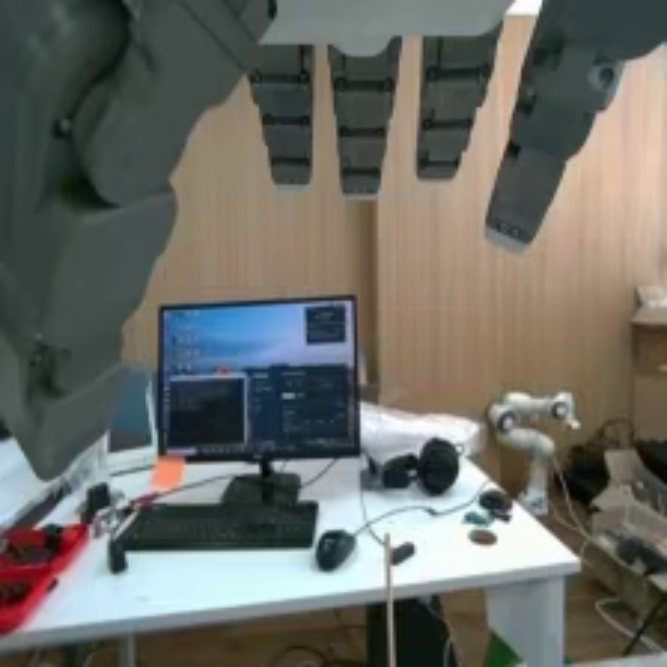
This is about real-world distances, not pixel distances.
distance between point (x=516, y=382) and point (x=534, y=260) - 0.65m
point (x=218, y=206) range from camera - 2.72m
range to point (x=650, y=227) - 2.93m
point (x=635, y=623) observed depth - 1.83m
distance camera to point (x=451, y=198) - 2.68m
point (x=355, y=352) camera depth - 1.09m
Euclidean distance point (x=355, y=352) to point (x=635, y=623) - 1.77m
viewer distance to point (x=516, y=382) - 2.81m
